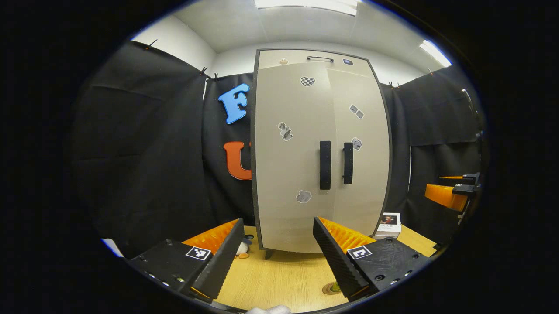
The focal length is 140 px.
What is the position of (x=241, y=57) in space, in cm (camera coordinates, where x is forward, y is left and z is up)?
(97.7, 36.2, 112.1)

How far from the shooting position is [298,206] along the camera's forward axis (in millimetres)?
396

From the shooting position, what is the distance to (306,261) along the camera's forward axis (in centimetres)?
45.2

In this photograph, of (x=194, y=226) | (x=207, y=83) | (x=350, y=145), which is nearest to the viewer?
(x=350, y=145)

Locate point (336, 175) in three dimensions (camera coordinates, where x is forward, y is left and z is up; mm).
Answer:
(374, -165, -56)

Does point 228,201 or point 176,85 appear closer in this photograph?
point 176,85

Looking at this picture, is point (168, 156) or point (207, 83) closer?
point (168, 156)

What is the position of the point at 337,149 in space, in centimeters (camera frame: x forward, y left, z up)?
(37.8, -17.0, 3.0)

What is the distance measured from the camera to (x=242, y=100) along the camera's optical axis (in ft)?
3.057

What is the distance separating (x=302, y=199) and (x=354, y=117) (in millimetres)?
329

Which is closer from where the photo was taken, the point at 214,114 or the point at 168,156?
the point at 168,156

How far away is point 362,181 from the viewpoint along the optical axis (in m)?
0.386

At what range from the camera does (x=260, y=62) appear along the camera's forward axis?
415 mm

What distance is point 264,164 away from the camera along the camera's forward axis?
414mm

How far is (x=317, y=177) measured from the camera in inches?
14.92

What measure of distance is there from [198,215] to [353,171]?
0.987m

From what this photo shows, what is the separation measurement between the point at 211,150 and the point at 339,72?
0.954 m

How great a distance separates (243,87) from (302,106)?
77.6 centimetres

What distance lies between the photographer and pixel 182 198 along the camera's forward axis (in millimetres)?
697

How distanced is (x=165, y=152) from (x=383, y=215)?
1317 mm

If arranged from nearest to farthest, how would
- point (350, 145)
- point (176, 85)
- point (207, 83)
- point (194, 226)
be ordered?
point (350, 145)
point (176, 85)
point (194, 226)
point (207, 83)

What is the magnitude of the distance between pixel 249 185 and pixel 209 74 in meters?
1.134

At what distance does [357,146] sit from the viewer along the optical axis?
0.380 metres
